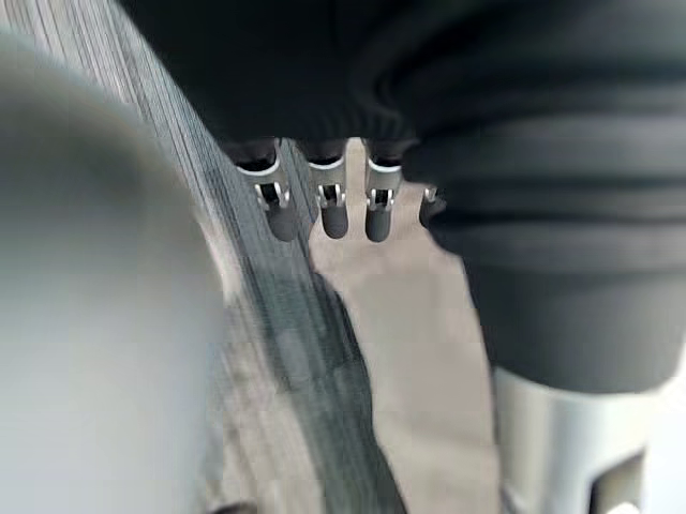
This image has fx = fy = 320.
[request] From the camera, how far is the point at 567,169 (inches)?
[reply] I'd estimate 1.9 in.
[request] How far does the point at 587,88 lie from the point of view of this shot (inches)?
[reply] It's 1.8 in away.
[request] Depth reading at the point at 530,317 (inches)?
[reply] Looks like 2.3 in.
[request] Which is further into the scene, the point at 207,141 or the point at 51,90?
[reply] The point at 207,141 is further.
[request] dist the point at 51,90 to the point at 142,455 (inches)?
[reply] approx 5.9 in
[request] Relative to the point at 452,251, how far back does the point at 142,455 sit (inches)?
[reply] Just about 2.3 in.
